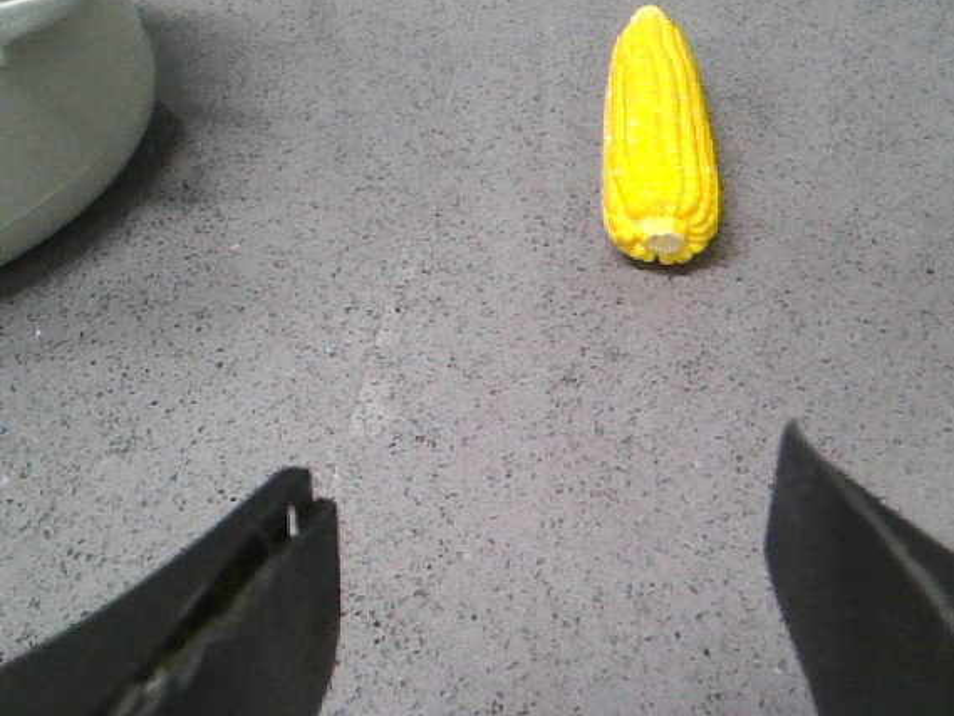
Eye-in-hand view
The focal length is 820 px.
Input: How much lateral travel brings the tool tip in line with the yellow corn? Answer in inches.
Output: right: 2.0
Input: How much lateral travel brings the tool tip in line with the pot seen at (76, 54)? Answer in inches.
Output: left: 7.7
Input: Would the pot seen at (76, 54) remain out ahead of the end effector after it moves 20 inches forward? True or false?
Output: false
Input: What vertical jog, in the gripper's frame, puts the fingertips in line with the pot seen at (76, 54)? Answer in inches.
Output: up: 1.7
Input: So how far away from us is the yellow corn in this picture? Answer in inches. Number only.
Output: 13.8
